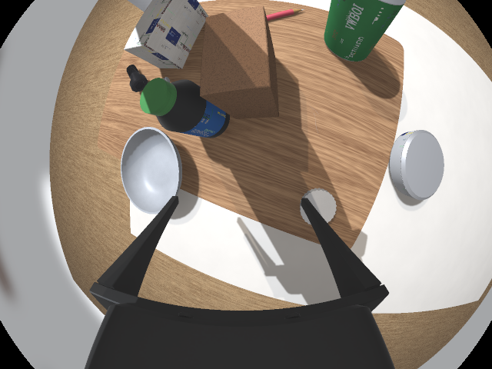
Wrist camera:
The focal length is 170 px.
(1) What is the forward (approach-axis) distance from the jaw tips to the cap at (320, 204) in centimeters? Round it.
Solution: About 4 cm
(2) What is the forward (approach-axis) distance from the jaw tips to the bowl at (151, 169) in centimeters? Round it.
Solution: About 12 cm
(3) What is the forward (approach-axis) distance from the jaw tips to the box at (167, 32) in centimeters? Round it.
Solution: About 10 cm
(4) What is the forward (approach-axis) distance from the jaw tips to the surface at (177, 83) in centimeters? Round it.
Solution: About 3 cm
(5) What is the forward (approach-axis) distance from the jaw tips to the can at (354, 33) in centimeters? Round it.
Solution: About 3 cm
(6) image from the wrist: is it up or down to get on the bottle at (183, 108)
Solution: Up
